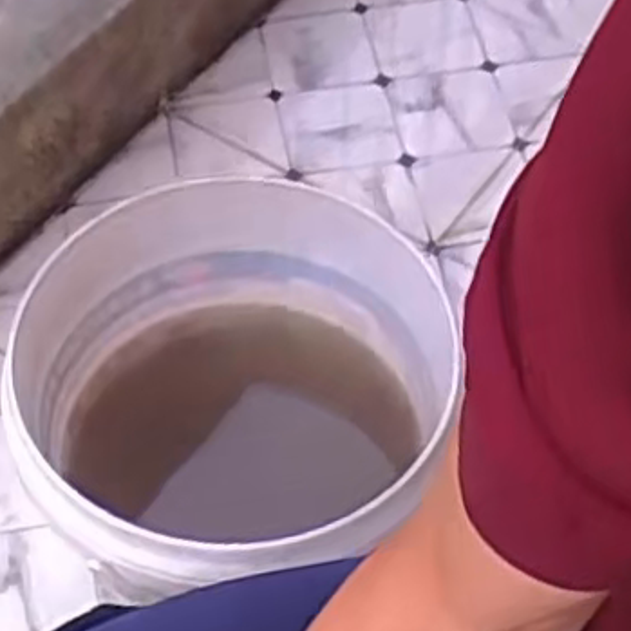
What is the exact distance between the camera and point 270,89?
109.1cm

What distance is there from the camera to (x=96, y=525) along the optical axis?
1.948ft

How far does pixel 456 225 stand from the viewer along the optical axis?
1010mm

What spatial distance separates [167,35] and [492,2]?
13.54 inches

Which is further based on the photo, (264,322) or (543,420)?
(264,322)

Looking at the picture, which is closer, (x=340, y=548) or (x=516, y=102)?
(x=340, y=548)

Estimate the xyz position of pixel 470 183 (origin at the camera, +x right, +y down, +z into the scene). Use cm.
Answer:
(13.5, -11.5, 103.1)

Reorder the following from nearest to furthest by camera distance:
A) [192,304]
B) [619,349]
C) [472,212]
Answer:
[619,349] → [192,304] → [472,212]

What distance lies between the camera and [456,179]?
1.036 metres

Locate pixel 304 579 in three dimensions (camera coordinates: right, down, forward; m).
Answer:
(-0.005, 0.134, 0.579)

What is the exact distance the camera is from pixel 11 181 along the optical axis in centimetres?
93.7

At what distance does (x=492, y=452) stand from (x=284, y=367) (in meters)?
0.610

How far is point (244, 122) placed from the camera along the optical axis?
1070mm

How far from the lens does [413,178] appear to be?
3.401 ft

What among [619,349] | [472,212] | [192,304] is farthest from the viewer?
[472,212]

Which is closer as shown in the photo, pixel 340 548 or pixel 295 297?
pixel 340 548

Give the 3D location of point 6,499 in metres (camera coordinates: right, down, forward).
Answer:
(-0.236, 0.141, 0.861)

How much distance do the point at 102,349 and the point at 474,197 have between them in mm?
395

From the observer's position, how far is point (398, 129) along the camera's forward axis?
1.062 meters

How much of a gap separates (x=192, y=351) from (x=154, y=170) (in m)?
0.247

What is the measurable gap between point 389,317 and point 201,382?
0.210 metres

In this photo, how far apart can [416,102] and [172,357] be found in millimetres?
379

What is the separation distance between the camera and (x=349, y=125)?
1070mm
